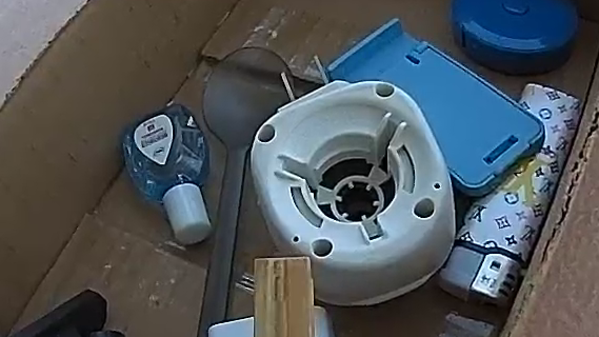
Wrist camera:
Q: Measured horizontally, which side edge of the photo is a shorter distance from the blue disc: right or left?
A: right
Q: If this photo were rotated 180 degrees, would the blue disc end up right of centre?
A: no
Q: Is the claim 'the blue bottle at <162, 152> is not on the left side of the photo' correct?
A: no
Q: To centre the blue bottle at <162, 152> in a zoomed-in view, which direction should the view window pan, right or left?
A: left
